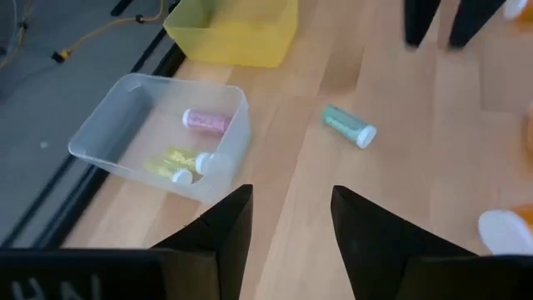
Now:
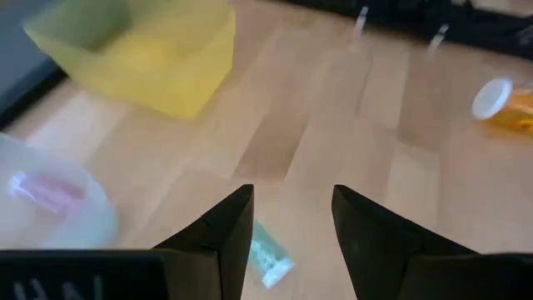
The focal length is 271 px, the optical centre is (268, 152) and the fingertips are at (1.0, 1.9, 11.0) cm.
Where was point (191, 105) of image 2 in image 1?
[278, 54]
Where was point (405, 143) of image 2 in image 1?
[444, 50]
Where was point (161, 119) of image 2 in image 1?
[256, 71]
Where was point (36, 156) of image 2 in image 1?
[195, 92]
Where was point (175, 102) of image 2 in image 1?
[267, 54]
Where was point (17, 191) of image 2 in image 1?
[186, 121]
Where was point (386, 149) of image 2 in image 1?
[430, 57]
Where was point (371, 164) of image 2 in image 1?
[419, 69]
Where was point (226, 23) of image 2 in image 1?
out of view
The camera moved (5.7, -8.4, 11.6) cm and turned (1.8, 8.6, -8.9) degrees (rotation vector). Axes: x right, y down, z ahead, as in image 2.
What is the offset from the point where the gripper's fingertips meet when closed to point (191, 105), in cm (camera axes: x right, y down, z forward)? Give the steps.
In image 1: (278, 54)
Lens distortion: small
Without the rotation = (278, 54) rotated by (-1.8, -8.6, 8.9) degrees = (252, 63)
Shift in x = 252 - 191 = 61 px
Pixels from centre = 252 - 268 = -16 px
Depth = (focal length · move right - pixels from centre · move ahead) / shift = (271 · 5.7 - (-16) · 11.6) / 61 = (1544.7 - (-185.6)) / 61 = 1730.3 / 61 = 28.4 cm
Right of the camera = (x - centre x) · depth / focal length = (191 - 268) · 28.4 / 271 = -8.1 cm
Down from the camera = (y - centre y) · depth / focal length = (105 - 152) · 28.4 / 271 = -4.9 cm
From the fingertips = (right, down, depth) - fingertips = (-8.1, -4.9, 28.4) - (1.0, 1.9, 11.0) = (-9.1, -6.8, 17.4) cm
Between the fingers? no
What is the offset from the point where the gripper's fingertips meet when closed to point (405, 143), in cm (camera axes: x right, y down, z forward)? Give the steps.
In image 1: (444, 50)
Lens distortion: small
Without the rotation = (444, 50) rotated by (-1.8, -8.6, 8.9) degrees = (401, 90)
Shift in y = 90 - 143 = -53 px
Pixels from centre = 90 - 152 = -62 px
Depth = (focal length · move down - pixels from centre · move ahead) / shift = (271 · (-8.4) - (-62) · 11.6) / (-53) = (-2276.4 - (-719.2)) / (-53) = -1557.2 / (-53) = 29.4 cm
Right of the camera = (x - centre x) · depth / focal length = (405 - 268) · 29.4 / 271 = 14.9 cm
Down from the camera = (y - centre y) · depth / focal length = (143 - 152) · 29.4 / 271 = -1.0 cm
From the fingertips = (right, down, depth) - fingertips = (14.9, -1.0, 29.4) - (1.0, 1.9, 11.0) = (13.9, -2.9, 18.4) cm
Between the fingers? no
